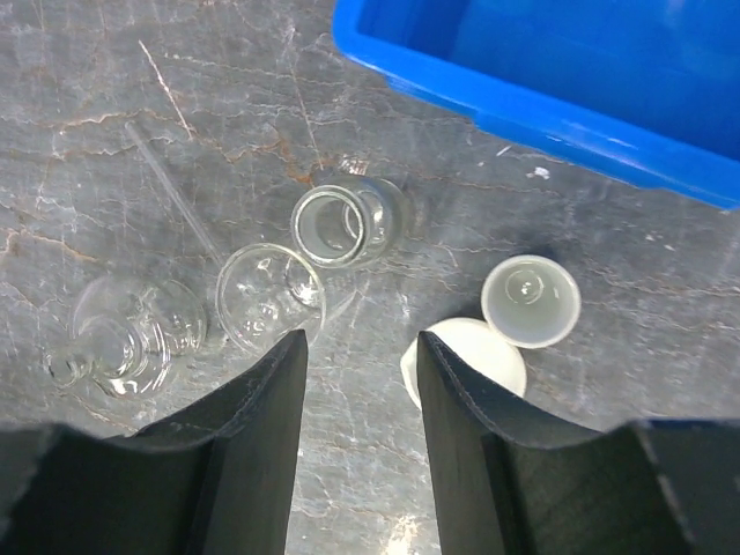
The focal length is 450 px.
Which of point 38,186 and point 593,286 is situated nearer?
point 593,286

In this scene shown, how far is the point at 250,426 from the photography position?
7.7 centimetres

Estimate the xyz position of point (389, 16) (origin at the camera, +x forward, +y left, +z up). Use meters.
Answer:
(0.192, -0.009, 0.112)

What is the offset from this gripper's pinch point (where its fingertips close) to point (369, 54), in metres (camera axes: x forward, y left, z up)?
(0.018, -0.003, 0.104)

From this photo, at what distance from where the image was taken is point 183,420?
3.09 inches

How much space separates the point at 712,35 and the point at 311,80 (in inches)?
7.79

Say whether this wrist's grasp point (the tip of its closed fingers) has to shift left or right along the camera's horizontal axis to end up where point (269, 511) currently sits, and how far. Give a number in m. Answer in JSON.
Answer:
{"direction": "left", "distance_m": 0.018}

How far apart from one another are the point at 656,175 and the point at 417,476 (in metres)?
0.222

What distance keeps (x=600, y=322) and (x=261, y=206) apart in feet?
0.681

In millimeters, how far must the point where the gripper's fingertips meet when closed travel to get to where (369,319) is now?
128

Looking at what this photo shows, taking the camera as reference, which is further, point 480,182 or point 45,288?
point 45,288

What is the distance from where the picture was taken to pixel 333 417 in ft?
0.971

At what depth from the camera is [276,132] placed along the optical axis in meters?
0.269

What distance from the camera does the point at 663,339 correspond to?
9.38 inches

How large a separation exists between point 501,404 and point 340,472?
24.5 centimetres

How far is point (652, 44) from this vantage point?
0.694 feet

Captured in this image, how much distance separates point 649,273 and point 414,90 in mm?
156

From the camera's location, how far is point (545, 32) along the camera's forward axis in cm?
22.1

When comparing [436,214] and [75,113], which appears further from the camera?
[75,113]

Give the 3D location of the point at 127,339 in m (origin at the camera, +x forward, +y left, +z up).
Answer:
(0.254, 0.136, -0.034)

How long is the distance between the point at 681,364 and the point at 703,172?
0.437ft

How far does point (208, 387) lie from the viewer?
316 millimetres

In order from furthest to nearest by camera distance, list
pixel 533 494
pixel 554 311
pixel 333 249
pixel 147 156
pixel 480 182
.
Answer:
pixel 147 156 → pixel 480 182 → pixel 554 311 → pixel 333 249 → pixel 533 494

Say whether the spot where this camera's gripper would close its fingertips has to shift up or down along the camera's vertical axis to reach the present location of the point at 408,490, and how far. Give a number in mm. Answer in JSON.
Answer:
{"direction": "down", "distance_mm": 117}

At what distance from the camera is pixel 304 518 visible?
12.48 inches

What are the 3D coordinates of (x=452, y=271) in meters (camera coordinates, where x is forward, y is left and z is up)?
(0.259, -0.049, 0.004)

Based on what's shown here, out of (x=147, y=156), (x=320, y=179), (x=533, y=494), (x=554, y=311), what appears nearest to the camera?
(x=533, y=494)
